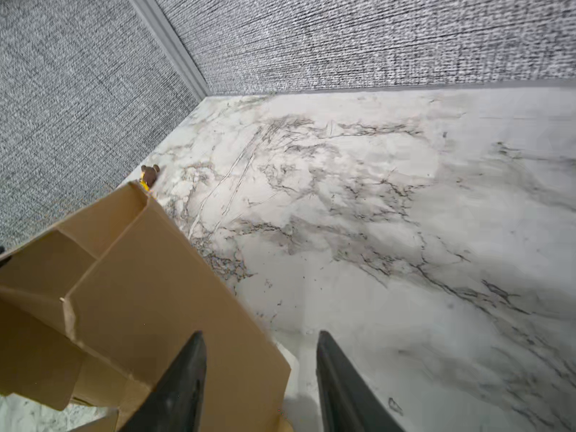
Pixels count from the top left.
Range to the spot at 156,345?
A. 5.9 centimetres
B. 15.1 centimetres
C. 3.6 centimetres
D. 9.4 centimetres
D.
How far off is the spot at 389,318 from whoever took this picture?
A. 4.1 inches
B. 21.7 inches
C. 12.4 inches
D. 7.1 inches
D.
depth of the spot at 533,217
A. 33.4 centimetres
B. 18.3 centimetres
B.
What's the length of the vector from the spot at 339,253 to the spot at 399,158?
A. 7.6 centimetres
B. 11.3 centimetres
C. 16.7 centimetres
B.
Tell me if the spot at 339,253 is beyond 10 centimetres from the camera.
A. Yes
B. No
A.
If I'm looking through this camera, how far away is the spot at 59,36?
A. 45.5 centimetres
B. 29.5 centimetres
A.
